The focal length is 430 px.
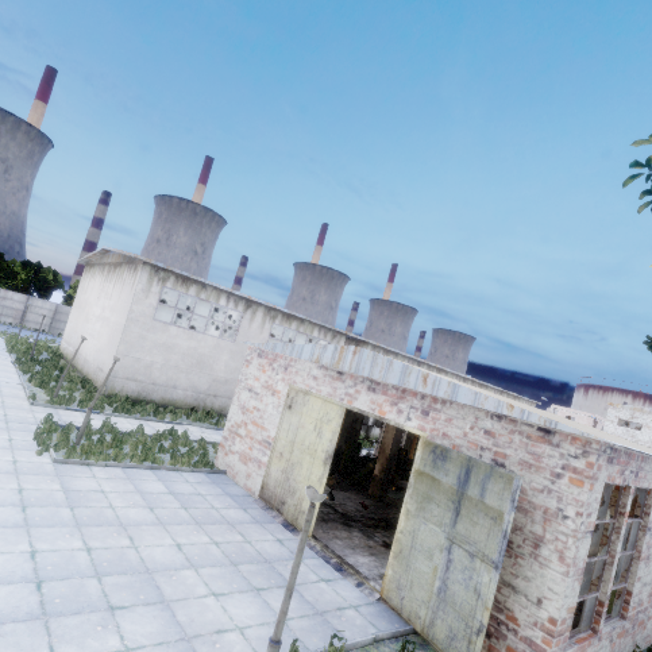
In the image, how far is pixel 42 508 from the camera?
9.62 m

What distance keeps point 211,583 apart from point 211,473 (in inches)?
290

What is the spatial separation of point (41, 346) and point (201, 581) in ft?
104

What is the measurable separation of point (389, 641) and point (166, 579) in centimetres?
463

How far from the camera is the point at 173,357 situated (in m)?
25.4

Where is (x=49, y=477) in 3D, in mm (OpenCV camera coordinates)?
(-7629, 4181, 11350)

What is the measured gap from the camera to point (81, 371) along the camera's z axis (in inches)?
1093

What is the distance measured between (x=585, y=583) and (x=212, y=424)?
1840 cm

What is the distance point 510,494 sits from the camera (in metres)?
8.29

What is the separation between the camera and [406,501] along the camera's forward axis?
10.3 meters

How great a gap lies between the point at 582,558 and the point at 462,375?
37.7 metres

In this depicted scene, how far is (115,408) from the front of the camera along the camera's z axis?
66.7 ft

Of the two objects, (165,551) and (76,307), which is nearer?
(165,551)

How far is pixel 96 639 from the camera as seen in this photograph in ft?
20.7

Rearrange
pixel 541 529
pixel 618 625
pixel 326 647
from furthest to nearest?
pixel 618 625 → pixel 541 529 → pixel 326 647

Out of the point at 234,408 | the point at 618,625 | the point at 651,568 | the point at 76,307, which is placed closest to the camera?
the point at 618,625

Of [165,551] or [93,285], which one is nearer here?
[165,551]

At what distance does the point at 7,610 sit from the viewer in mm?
6292

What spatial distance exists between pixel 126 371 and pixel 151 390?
6.26 feet

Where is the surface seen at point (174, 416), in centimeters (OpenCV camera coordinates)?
(-808, 485, 2235)

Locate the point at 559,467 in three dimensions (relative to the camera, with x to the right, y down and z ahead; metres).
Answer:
(4.34, 2.68, 8.30)

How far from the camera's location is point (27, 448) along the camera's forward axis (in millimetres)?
12870

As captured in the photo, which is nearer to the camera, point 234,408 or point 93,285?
point 234,408
